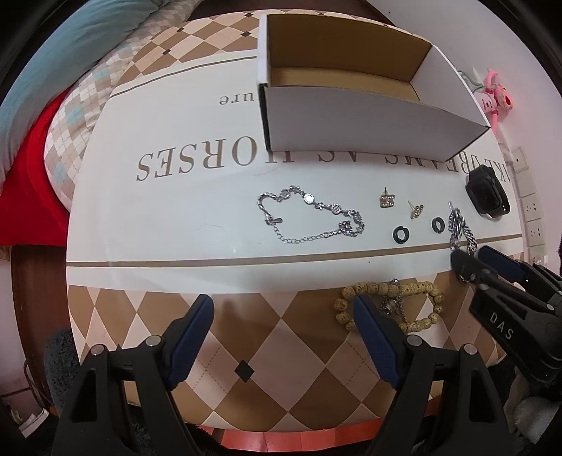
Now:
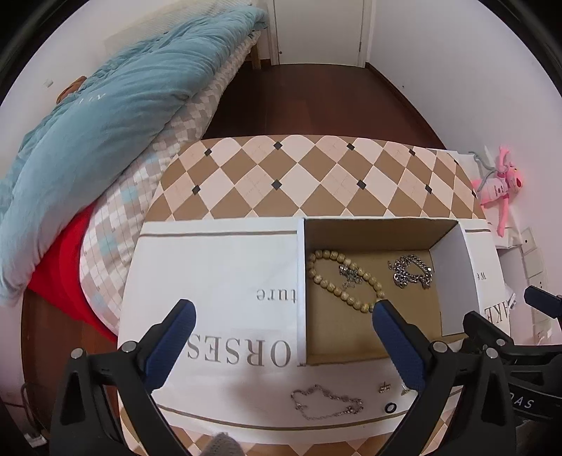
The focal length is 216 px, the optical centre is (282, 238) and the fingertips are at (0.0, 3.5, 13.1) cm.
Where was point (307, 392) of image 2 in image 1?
[280, 197]
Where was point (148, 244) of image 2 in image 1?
[116, 100]
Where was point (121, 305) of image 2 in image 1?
[80, 167]
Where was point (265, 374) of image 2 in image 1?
[224, 176]
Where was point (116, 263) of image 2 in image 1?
[81, 130]
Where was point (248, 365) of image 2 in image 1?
[204, 169]
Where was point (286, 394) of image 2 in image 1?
[252, 201]
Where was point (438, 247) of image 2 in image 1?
[419, 73]
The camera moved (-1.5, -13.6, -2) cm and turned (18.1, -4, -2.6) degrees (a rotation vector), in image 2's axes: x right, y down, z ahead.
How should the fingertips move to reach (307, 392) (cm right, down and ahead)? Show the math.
Match in image 1: (280, 197)
Lens distortion: too large to triangulate
Depth by eye ~ 17.7 cm
Right of the camera ~ 2.5 cm
Down from the camera ~ 15.6 cm
Offset = (right, down, depth) - fingertips = (2.5, 15.6, 17.7) - (0.0, 3.5, 13.1) = (2.5, 12.1, 4.6) cm
Between the fingers? no
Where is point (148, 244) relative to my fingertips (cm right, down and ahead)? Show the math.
Match in image 1: (116, 100)
Lens distortion: too large to triangulate
Depth by eye ~ 26.3 cm
Right of the camera ~ -18.9 cm
Down from the camera ~ 0.9 cm
Offset = (right, down, depth) - fingertips = (-18.9, 0.9, 26.3) - (0.0, 3.5, 13.1) = (-18.9, -2.6, 13.2) cm
Between the fingers? no
